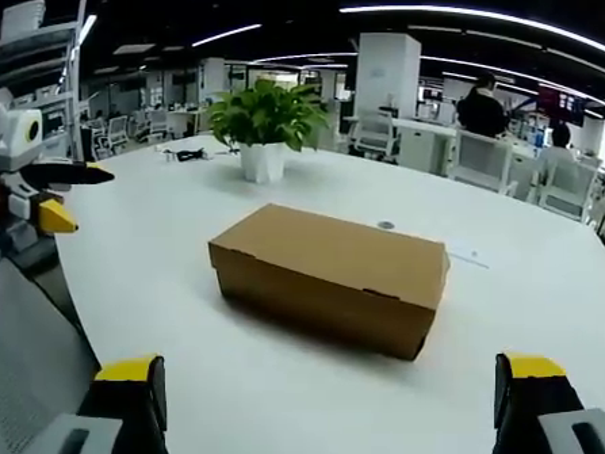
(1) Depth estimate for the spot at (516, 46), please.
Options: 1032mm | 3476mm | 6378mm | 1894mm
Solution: 3476mm
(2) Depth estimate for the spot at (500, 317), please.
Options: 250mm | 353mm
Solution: 353mm
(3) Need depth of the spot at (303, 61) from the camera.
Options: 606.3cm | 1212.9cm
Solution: 606.3cm
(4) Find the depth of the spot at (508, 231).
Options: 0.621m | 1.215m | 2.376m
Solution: 0.621m
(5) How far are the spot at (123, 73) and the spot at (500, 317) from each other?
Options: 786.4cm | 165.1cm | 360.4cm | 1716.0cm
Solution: 786.4cm
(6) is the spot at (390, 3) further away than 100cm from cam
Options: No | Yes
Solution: Yes
